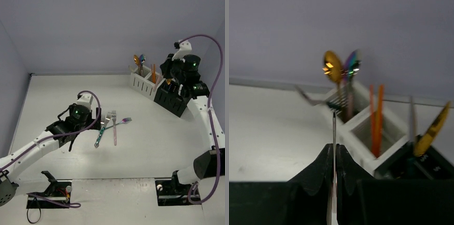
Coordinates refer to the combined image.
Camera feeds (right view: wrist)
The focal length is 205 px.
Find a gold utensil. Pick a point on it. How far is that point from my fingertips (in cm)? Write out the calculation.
Where the fingertips would meet: at (334, 148), depth ≈ 14.9 cm
Gold utensil: at (432, 130), depth ≈ 33.5 cm
Ahead = object depth − fingertip depth = 33.5 − 14.9 = 18.6 cm
Right of the fingertips ≈ 16.1 cm
Down from the fingertips ≈ -0.4 cm
Straight-line distance = √(ahead² + right² + down²) = √(18.6² + 16.1² + (-0.4)²) = 24.6 cm
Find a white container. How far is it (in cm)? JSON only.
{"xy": [360, 132], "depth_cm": 43.2}
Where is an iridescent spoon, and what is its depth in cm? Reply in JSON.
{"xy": [351, 62], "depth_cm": 42.3}
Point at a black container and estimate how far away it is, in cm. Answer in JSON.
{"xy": [432, 165], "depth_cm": 36.5}
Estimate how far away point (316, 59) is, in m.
0.528
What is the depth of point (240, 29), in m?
0.492
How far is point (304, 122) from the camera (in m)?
0.565
